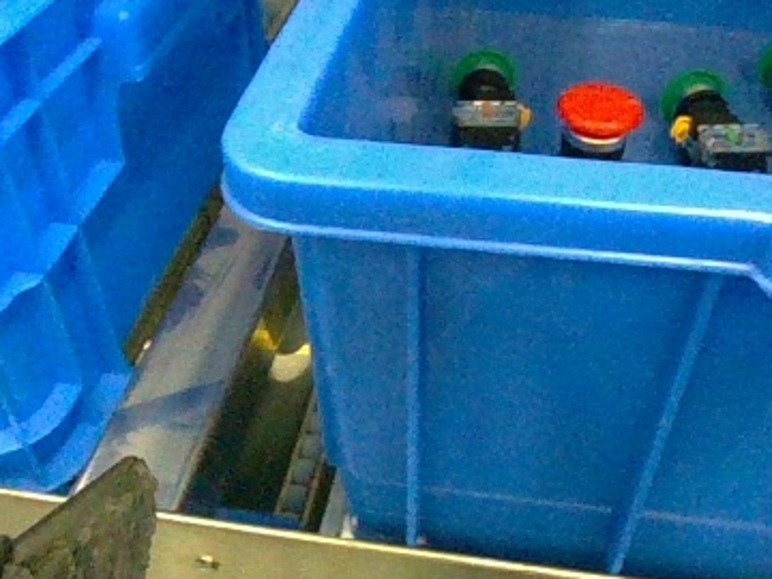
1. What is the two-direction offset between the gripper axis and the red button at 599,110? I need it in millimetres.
It's 77mm to the right and 54mm down.
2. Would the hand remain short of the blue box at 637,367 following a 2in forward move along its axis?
yes
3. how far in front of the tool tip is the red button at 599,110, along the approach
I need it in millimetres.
That'd be 323mm.
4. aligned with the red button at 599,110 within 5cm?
no
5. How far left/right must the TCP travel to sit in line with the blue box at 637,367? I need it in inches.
That's 2in to the right.
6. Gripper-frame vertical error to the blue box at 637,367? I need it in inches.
Shift 2in down.
